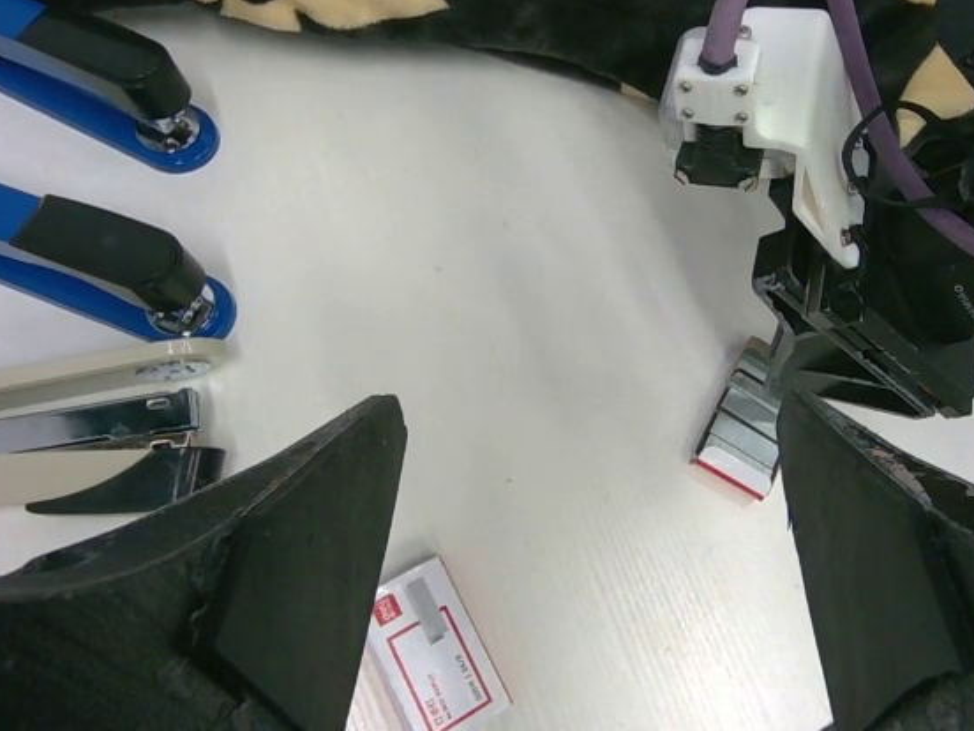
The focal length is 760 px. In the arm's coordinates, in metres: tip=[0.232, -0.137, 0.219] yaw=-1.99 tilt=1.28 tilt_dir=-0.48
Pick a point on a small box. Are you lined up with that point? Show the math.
Small box: at (429, 652)
Spot straight below the gripper: (500, 528)
Gap right in the picture ~ -0.028 m
Gap up in the picture ~ -0.051 m
Picture right, in the arm's axes = (cos(yaw), sin(yaw)) = (cos(-1.99), sin(-1.99)) = (-0.407, -0.913)
Picture up, in the arm's axes = (-sin(yaw), cos(yaw)) = (0.913, -0.407)
Move = gap right * picture right + gap up * picture up = -0.028 * (-0.407, -0.913) + (-0.051) * (0.913, -0.407) = (-0.035, 0.046) m
Target = tip + move = (0.232, -0.137) + (-0.035, 0.046) = (0.197, -0.091) m
Length of the move = sqrt((-0.035)**2 + 0.046**2) = 0.058 m
Lined up (within 0.02 m)? 0.058 >= 0.02, so no
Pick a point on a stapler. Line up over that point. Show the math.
Stapler: at (60, 59)
Spot straight below the gripper: (500, 528)
Gap right in the picture ~ -0.197 m
Gap up in the picture ~ 0.180 m
Picture right, in the arm's axes = (cos(yaw), sin(yaw)) = (cos(-1.99), sin(-1.99)) = (-0.407, -0.913)
Picture up, in the arm's axes = (-sin(yaw), cos(yaw)) = (0.913, -0.407)
Move = gap right * picture right + gap up * picture up = -0.197 * (-0.407, -0.913) + 0.180 * (0.913, -0.407) = (0.245, 0.107) m
Target = tip + move = (0.232, -0.137) + (0.245, 0.107) = (0.477, -0.030) m
Length of the move = sqrt(0.245**2 + 0.107**2) = 0.267 m
Lined up already (within 0.02 m)? 0.267 >= 0.02, so no
